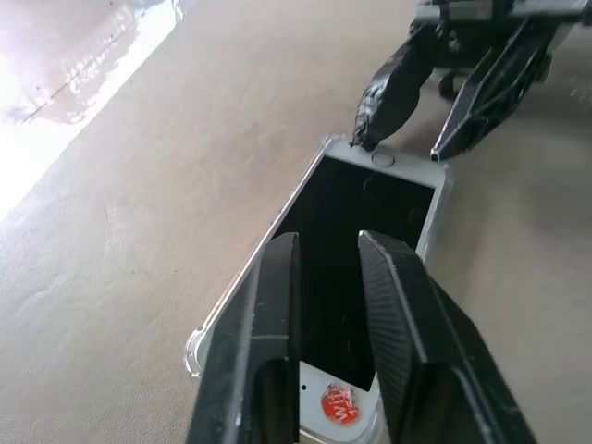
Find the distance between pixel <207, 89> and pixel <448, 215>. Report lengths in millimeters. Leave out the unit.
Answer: 150
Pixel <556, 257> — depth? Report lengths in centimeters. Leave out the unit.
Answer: 14.1
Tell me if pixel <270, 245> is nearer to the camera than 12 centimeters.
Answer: yes
